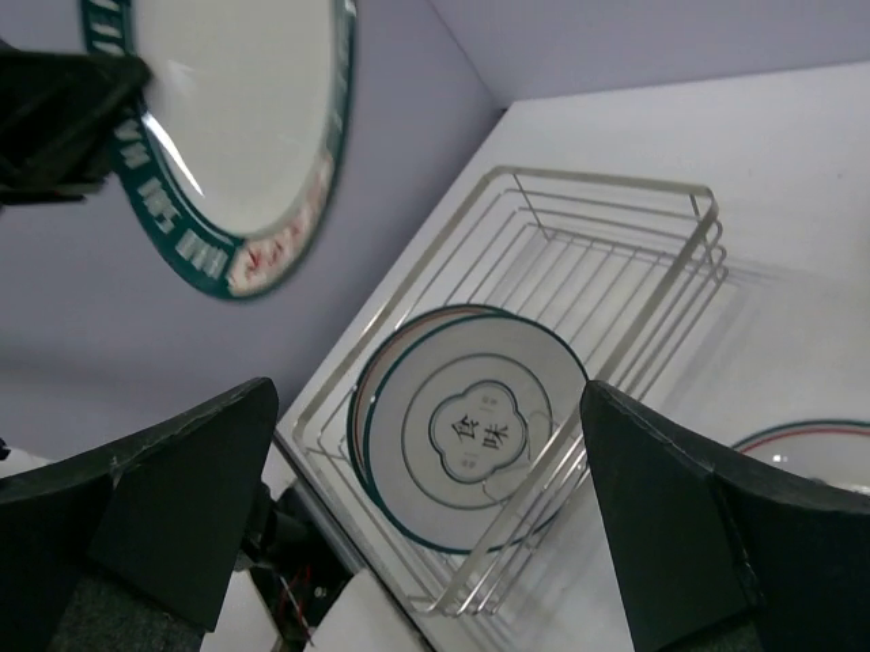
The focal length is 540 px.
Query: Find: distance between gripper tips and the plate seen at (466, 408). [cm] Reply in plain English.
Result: Around 28.2cm to the plate seen at (466, 408).
